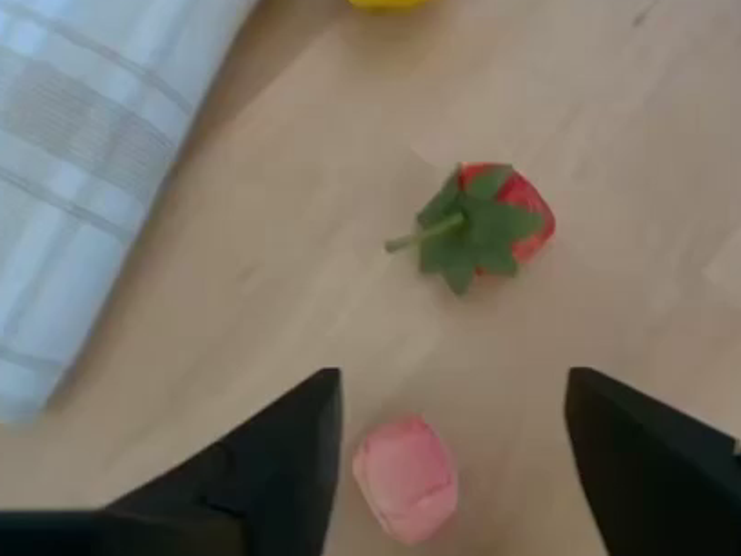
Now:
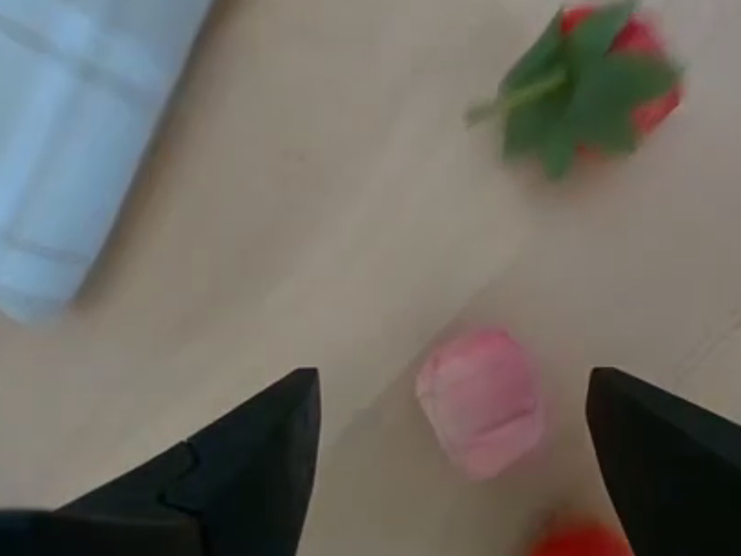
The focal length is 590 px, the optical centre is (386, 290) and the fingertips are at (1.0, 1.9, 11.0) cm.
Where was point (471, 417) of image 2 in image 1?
[399, 492]
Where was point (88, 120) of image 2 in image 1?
[73, 249]
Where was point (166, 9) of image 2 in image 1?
[142, 163]
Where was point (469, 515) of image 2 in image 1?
out of view
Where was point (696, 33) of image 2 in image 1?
[560, 183]
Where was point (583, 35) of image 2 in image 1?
[475, 187]
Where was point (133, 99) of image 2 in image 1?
[112, 231]
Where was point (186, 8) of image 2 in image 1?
[158, 160]
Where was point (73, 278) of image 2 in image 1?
[52, 383]
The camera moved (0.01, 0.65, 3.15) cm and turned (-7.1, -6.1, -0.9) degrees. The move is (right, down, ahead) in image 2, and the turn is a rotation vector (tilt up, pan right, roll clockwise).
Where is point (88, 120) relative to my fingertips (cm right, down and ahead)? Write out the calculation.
Same point in image 1: (73, 249)
Lens distortion: small
With the camera's turn undone = (73, 249) rotated by (7.1, 6.1, 0.9) degrees = (146, 174)
Parallax in x = 146 - 88 = 58 px
Pixels from centre = 146 - 386 = -240 px
Depth = (focal length * move right - pixels from centre * move ahead) / parallax = (590 * 0.01 - (-240) * 3.15) / 58 = (5.9 - (-756)) / 58 = 761.9 / 58 = 13.1 cm
Right of the camera = (x - centre x) * depth / focal length = (88 - 386) * 13.1 / 590 = -6.6 cm
Down from the camera = (y - centre y) * depth / focal length = (120 - 290) * 13.1 / 590 = -3.8 cm
From the fingertips = (right, down, depth) - fingertips = (-6.6, -3.8, 13.1) - (1.0, 1.9, 11.0) = (-7.6, -5.7, 2.1) cm
Would the fingertips close on that exact spot? no
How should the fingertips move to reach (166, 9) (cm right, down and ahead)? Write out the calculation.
Same point in image 1: (142, 163)
Lens distortion: small
With the camera's turn undone = (142, 163) rotated by (7.1, 6.1, 0.9) degrees = (208, 87)
Parallax in y = 87 - 9 = 78 px
Pixels from centre = 87 - 290 = -203 px
Depth = (focal length * move down - pixels from centre * move ahead) / parallax = (590 * 0.65 - (-203) * 3.15) / 78 = (383.5 - (-639.45)) / 78 = 1022.95 / 78 = 13.1 cm
Right of the camera = (x - centre x) * depth / focal length = (166 - 386) * 13.1 / 590 = -4.9 cm
Down from the camera = (y - centre y) * depth / focal length = (9 - 290) * 13.1 / 590 = -6.2 cm
From the fingertips = (right, down, depth) - fingertips = (-4.9, -6.2, 13.1) - (1.0, 1.9, 11.0) = (-5.9, -8.1, 2.1) cm
Would the fingertips close on that exact spot? no
